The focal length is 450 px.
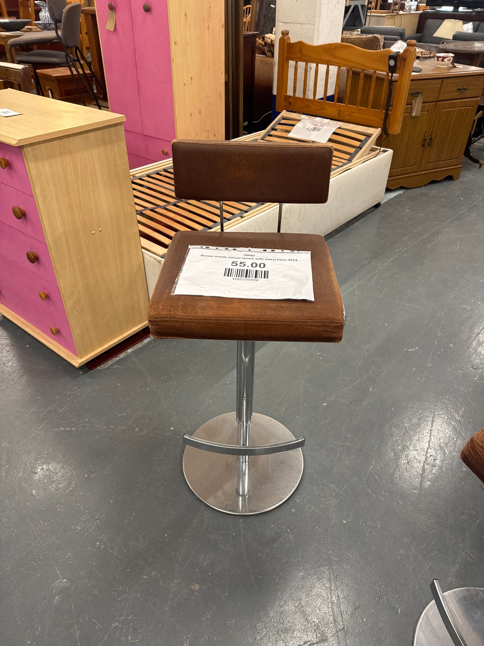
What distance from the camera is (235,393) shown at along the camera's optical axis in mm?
1910

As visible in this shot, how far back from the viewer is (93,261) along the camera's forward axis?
70.9 inches

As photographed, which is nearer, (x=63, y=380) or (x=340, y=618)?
(x=340, y=618)

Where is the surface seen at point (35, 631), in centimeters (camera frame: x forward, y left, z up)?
(118, 55, -82)

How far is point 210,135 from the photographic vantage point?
344 cm

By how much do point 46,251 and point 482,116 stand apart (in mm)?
4735

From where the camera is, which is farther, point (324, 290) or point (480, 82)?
point (480, 82)

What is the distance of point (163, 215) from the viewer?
97.4 inches

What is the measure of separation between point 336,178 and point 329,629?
233cm

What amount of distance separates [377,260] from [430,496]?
1.65m

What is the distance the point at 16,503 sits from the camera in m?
1.48

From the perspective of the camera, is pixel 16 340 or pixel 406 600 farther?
pixel 16 340

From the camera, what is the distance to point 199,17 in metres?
2.92

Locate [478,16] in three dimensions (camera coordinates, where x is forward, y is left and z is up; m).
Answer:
(7.57, -4.01, 5.18)

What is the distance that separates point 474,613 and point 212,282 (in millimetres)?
1159

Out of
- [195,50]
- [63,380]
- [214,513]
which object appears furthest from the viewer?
[195,50]

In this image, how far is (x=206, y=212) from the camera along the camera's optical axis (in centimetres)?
251

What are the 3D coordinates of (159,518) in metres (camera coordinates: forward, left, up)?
(1.45, 0.27, -0.63)

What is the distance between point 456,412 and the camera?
1837mm

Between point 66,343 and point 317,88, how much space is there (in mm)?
3063

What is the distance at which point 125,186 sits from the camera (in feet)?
5.89

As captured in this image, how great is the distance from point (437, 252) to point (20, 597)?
282cm

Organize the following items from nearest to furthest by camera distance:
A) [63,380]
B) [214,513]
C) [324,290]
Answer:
[324,290], [214,513], [63,380]
